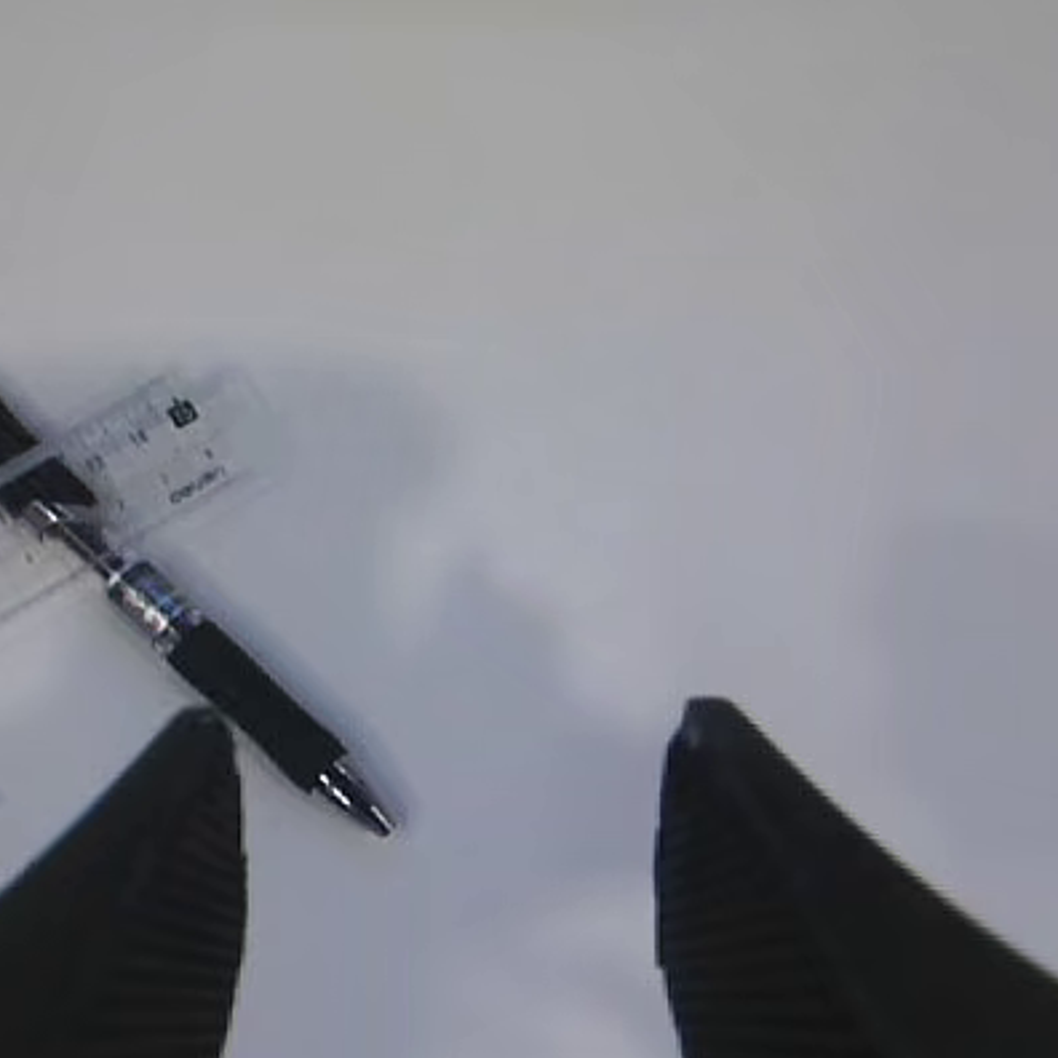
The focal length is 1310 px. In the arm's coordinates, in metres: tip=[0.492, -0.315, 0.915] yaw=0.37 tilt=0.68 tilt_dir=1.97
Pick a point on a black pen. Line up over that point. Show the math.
Black pen: at (134, 594)
Going straight down, the gripper lands at: (444, 775)
Gap right in the picture: about -0.059 m
Gap up in the picture: about 0.035 m
Picture right, in the arm's axes = (cos(yaw), sin(yaw)) = (cos(0.37), sin(0.37)) = (0.932, 0.362)
Picture up, in the arm's axes = (-sin(yaw), cos(yaw)) = (-0.362, 0.932)
Move = gap right * picture right + gap up * picture up = -0.059 * (0.932, 0.362) + 0.035 * (-0.362, 0.932) = (-0.068, 0.011) m
Goal = tip + move = (0.492, -0.315) + (-0.068, 0.011) = (0.424, -0.304) m
Distance to move = sqrt((-0.068)^2 + 0.011^2) = 0.069 m
Lined up before moving (within 0.02 m)? 0.069 >= 0.02, so no
